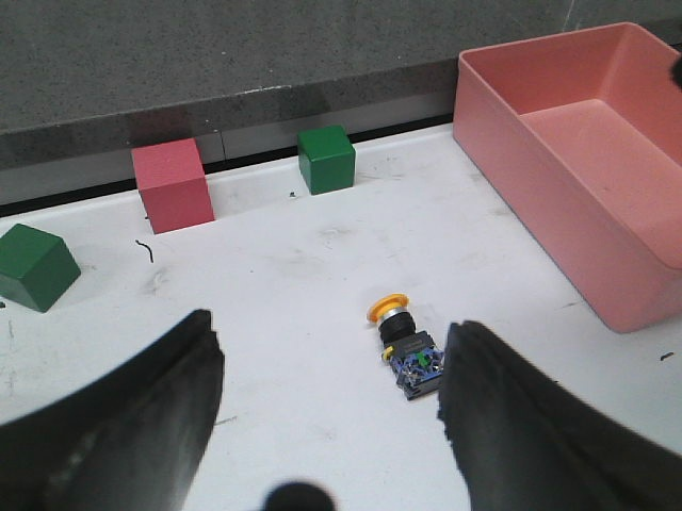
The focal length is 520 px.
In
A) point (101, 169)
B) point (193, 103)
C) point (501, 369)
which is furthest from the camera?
point (101, 169)

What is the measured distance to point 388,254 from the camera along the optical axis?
50.2cm

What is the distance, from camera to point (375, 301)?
1.528 feet

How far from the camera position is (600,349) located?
43.6cm

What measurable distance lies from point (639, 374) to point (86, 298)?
18.36 inches

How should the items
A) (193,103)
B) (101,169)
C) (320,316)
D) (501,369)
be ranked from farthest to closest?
(101,169) > (193,103) > (320,316) > (501,369)

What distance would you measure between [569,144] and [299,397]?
0.433 m

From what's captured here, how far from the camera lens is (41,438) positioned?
0.066 m

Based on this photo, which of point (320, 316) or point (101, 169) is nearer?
point (320, 316)

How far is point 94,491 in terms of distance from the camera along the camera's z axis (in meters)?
0.066

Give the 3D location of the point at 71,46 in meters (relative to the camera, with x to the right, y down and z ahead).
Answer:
(-0.286, -0.197, 0.559)

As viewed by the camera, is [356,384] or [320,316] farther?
[320,316]

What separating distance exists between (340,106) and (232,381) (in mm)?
307

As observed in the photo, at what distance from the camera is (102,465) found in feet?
0.223

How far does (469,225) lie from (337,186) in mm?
143

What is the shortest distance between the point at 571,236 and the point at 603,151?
0.208 metres

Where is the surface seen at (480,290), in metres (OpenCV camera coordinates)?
(0.126, 0.053, 0.476)

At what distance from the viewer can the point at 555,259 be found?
49.0 centimetres

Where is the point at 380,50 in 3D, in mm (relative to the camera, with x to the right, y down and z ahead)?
(43, -198, 572)

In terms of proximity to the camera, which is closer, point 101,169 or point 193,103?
point 193,103

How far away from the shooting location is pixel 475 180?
573mm

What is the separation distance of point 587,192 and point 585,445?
1.285 ft

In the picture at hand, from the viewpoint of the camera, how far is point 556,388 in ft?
0.277
